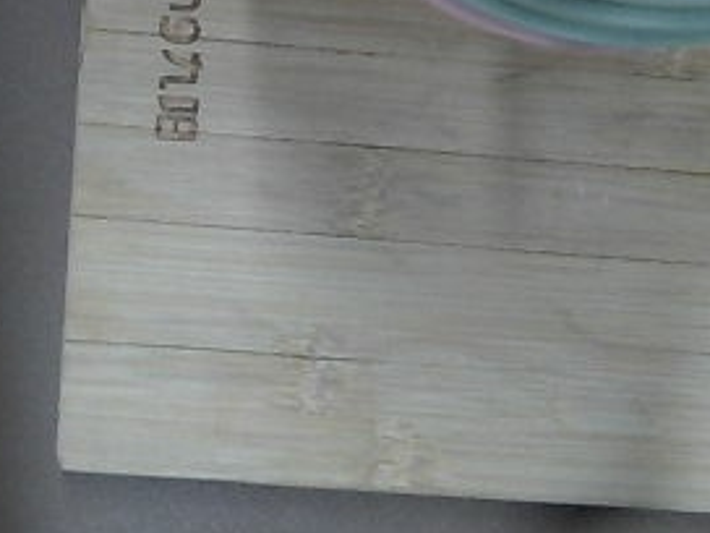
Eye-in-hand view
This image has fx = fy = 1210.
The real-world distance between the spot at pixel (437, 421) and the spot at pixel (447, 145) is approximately 69 mm.
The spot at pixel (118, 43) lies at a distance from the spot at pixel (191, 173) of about 36 mm.
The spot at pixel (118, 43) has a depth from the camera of 284 mm.
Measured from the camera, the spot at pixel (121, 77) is 285 mm away.
